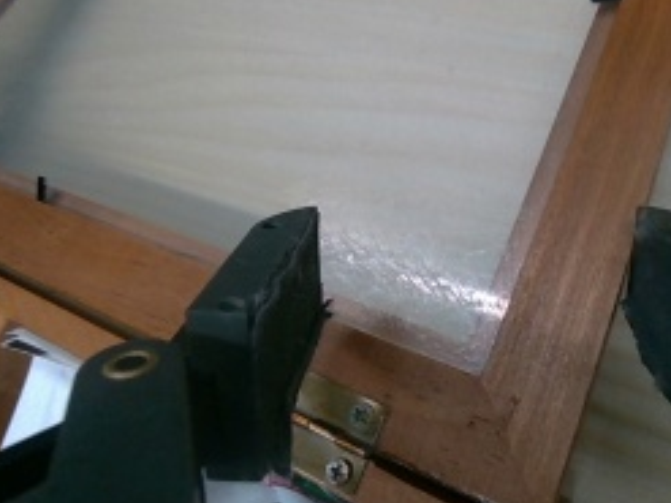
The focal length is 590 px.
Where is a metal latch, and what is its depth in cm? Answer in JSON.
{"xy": [340, 420], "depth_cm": 10.3}
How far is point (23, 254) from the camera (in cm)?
14.4
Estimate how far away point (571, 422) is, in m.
0.093
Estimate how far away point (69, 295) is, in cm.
13.4
